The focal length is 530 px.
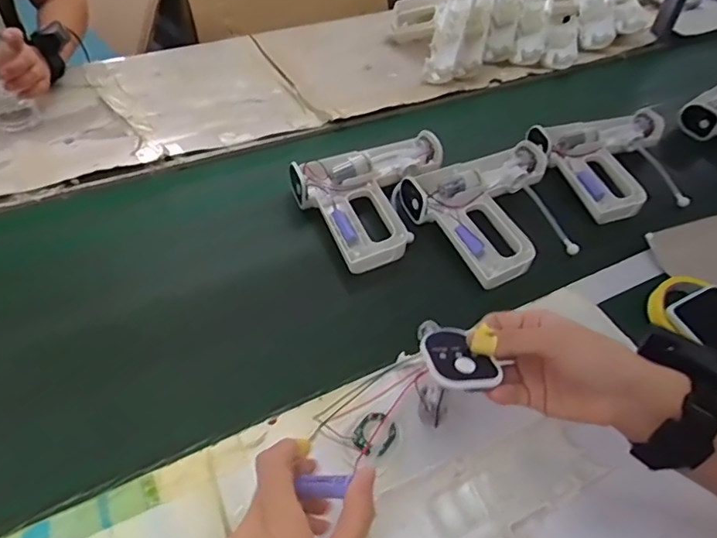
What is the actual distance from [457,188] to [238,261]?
30.5cm

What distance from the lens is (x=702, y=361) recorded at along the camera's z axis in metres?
0.37

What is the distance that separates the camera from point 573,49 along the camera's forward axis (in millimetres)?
1090

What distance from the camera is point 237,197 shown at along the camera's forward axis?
2.341 ft

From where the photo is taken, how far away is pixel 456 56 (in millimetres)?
979

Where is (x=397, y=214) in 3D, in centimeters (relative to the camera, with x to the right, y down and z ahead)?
(5.1, -7.1, 68.9)

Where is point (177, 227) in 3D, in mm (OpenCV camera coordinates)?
(-240, -55, 703)

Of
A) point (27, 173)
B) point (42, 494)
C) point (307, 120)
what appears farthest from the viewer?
point (307, 120)

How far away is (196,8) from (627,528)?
1.07 m

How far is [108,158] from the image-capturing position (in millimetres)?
737

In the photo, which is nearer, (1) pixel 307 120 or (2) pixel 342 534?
(2) pixel 342 534

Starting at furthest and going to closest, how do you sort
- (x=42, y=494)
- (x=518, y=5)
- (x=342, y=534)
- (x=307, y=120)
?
1. (x=518, y=5)
2. (x=307, y=120)
3. (x=42, y=494)
4. (x=342, y=534)

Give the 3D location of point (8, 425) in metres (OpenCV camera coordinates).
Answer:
(-0.423, 0.188, 0.642)

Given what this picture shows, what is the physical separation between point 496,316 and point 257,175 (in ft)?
1.42

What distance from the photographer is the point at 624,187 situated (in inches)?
30.34

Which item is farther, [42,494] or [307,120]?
[307,120]

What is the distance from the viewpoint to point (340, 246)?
0.64 m

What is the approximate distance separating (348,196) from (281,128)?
22.9cm

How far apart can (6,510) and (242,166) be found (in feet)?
1.65

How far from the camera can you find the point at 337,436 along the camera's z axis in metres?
0.45

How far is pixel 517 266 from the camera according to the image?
624 mm

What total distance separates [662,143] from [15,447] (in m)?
0.98
